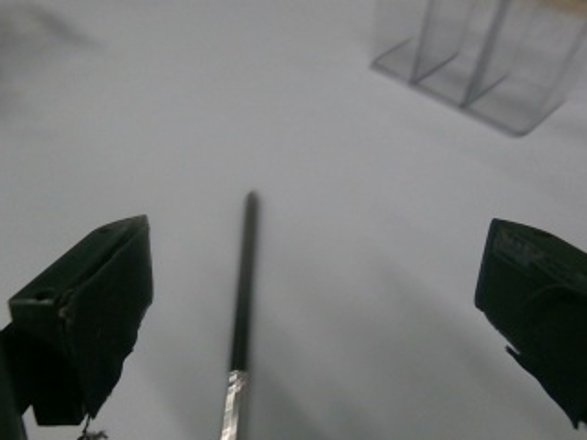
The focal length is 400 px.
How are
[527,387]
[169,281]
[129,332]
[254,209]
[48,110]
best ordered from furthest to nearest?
[48,110], [254,209], [169,281], [527,387], [129,332]

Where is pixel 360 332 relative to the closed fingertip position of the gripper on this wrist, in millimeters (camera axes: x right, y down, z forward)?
(26, 44, 67)

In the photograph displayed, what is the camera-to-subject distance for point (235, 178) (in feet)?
0.80

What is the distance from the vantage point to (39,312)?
5.9 centimetres

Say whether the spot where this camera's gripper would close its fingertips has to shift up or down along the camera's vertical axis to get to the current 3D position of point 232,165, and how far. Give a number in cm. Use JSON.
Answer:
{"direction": "up", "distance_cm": 4.0}

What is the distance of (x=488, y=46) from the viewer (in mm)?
239

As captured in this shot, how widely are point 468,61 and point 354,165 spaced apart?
98 mm

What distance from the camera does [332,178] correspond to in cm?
24.0

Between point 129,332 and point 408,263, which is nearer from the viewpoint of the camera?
point 129,332

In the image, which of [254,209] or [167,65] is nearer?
[254,209]

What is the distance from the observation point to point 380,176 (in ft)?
0.79

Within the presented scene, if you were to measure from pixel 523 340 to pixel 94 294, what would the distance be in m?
0.08

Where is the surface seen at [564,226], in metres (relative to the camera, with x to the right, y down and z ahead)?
(0.141, 0.003, 0.213)

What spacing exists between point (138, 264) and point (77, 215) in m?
0.17

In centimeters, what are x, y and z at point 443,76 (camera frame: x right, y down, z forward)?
(10.1, -9.7, 27.3)

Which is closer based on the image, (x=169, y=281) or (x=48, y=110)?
(x=169, y=281)

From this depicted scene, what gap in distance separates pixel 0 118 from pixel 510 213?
35.2 cm

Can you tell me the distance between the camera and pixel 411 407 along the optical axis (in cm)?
16.0

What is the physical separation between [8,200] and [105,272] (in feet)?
0.72

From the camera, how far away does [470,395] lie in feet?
0.53

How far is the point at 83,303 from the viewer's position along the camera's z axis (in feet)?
0.21

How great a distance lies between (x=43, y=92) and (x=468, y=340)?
1.124 ft

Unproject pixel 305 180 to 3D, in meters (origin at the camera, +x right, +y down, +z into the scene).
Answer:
(0.007, -0.024, 0.239)

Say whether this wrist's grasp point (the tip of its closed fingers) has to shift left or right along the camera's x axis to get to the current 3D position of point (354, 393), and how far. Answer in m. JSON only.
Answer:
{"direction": "right", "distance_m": 0.022}

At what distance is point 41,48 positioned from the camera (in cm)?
35.2

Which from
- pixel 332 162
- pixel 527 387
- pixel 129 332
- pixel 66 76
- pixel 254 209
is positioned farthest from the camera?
pixel 66 76

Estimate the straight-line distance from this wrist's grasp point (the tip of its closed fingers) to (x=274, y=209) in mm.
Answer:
115
